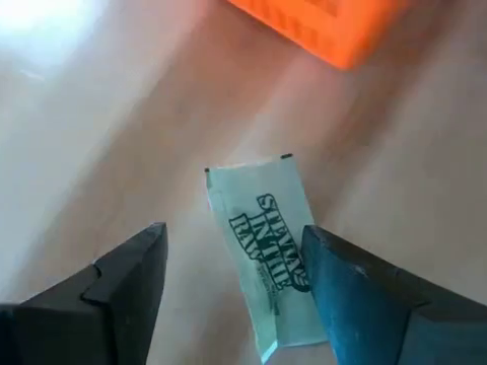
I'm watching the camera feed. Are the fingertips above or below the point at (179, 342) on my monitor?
Above.
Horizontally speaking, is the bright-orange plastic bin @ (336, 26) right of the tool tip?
Yes.
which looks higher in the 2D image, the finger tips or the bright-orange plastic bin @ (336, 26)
The bright-orange plastic bin @ (336, 26).
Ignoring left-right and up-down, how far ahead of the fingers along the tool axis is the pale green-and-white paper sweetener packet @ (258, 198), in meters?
0.008 meters.
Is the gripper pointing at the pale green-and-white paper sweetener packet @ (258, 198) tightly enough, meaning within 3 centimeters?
Yes.
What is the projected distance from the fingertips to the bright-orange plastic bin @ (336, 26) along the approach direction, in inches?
0.8 inches.
